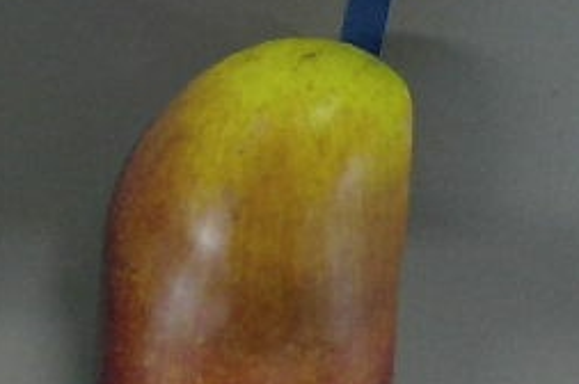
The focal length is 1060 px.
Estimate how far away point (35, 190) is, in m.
0.247
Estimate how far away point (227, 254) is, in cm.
19.3
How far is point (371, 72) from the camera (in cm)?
20.3
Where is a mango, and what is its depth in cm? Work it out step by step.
Location: (257, 209)
Opposite edges: (102, 297), (393, 324)
Size in pixels = √((393 − 102)² + (324 − 297)²) = 292 px
Real size ≈ 5.7 cm
Distance from the camera = focal length × real size ÷ size in pixels = 1060 × 5.7 ÷ 292 = 20.7 cm
